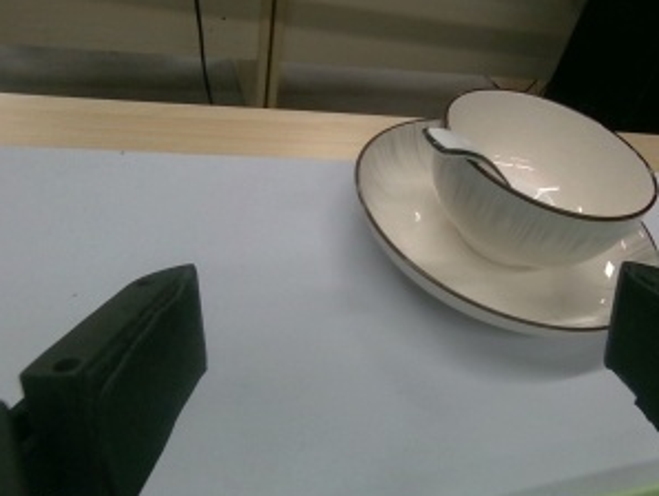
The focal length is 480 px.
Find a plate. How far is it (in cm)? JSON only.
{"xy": [542, 302], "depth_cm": 26.0}
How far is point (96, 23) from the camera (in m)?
1.170
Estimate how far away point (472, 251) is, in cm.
27.8
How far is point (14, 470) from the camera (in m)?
0.051
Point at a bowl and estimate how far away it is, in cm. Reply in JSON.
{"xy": [545, 184], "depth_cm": 28.6}
